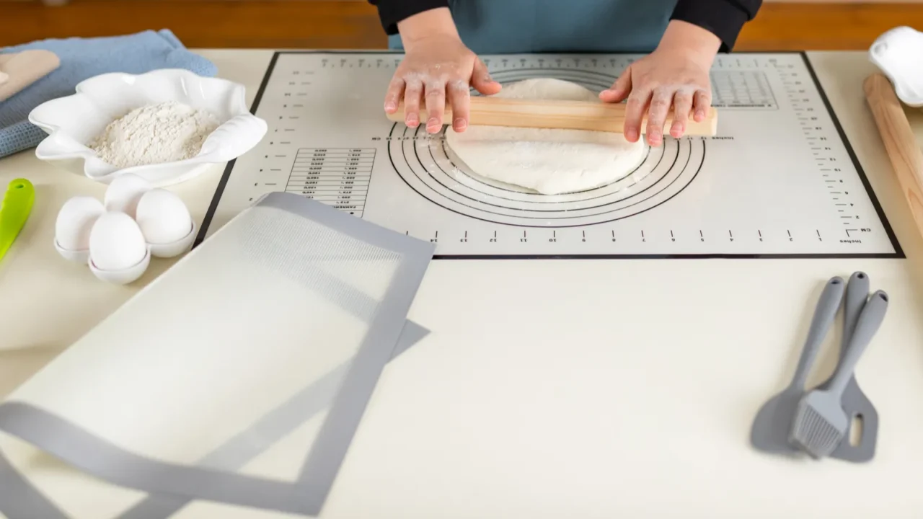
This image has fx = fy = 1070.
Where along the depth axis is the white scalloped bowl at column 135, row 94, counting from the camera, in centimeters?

111.0 centimeters

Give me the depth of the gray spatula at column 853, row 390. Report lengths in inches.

33.4 inches

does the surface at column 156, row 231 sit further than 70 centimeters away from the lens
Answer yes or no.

yes

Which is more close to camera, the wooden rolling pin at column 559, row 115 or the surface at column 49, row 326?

the surface at column 49, row 326

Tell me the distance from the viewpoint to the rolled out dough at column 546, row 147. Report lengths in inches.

41.7 inches

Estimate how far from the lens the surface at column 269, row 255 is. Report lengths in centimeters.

93.9 centimeters

